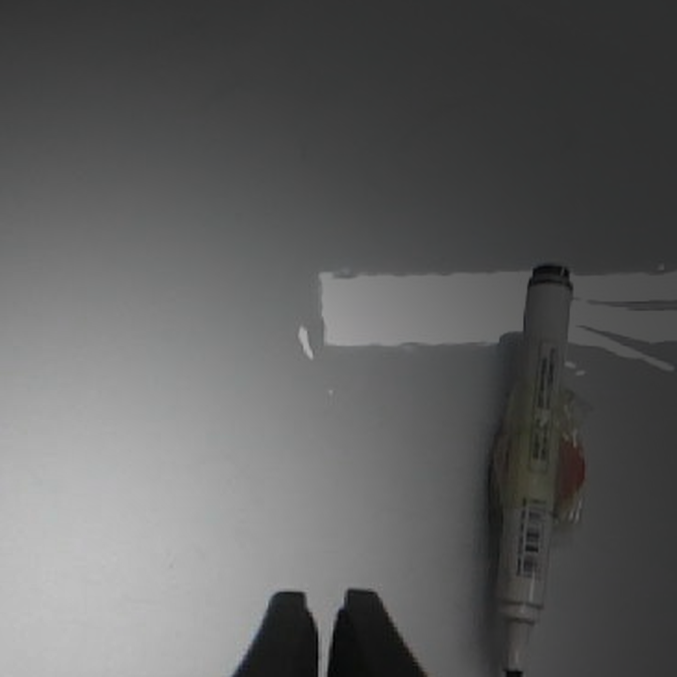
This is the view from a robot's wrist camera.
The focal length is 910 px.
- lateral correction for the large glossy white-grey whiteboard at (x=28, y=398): left
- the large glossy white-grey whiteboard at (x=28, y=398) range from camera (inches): 12.1
